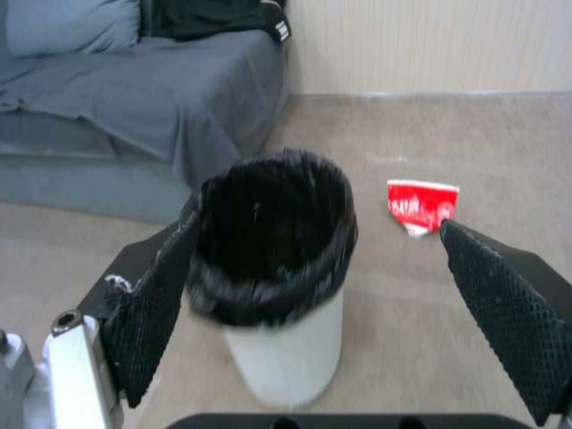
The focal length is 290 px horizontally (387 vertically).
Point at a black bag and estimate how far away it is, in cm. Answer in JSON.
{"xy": [279, 233], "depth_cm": 54.6}
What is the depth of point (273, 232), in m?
0.545
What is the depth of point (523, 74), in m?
1.016
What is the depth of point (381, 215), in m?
0.742
